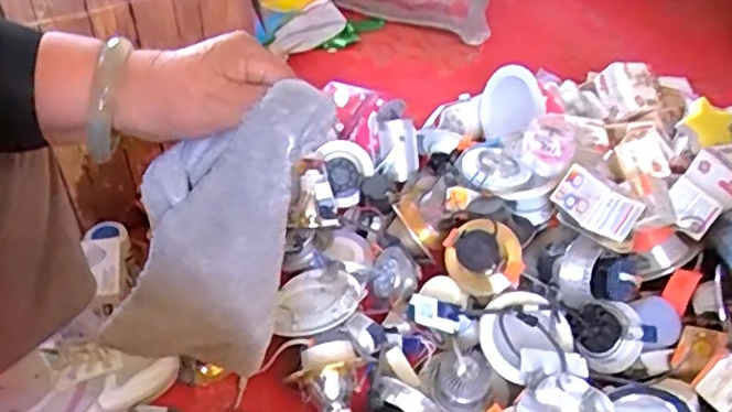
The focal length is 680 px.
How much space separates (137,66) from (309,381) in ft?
1.46

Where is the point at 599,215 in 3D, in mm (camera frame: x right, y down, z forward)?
(257, 10, 744)

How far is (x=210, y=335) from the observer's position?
44.7 cm

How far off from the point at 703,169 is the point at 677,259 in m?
0.12

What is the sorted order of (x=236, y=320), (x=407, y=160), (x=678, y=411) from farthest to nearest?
(x=407, y=160), (x=678, y=411), (x=236, y=320)

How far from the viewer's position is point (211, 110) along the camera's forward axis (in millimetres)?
372

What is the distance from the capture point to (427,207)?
937 mm

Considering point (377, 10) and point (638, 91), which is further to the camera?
point (377, 10)

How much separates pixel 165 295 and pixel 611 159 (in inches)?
24.40

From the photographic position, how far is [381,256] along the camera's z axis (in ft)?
2.95

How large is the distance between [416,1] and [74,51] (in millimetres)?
1213

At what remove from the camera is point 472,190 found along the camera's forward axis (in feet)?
2.82

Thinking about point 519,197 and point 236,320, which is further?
point 519,197

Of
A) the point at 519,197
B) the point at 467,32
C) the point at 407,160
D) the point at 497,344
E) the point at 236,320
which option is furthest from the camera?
the point at 467,32

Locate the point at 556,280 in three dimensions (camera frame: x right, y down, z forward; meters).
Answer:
(0.224, 0.088, 0.796)

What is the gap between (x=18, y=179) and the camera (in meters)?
0.48

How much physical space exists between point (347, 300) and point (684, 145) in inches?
20.62

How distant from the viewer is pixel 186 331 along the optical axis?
0.44 meters

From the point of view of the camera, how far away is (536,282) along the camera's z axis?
2.697 ft

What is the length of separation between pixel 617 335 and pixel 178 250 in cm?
51.5

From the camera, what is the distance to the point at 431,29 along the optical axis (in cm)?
151.1

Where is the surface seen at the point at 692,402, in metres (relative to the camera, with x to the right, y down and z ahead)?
(0.323, 0.195, 0.668)

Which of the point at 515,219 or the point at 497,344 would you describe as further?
the point at 515,219
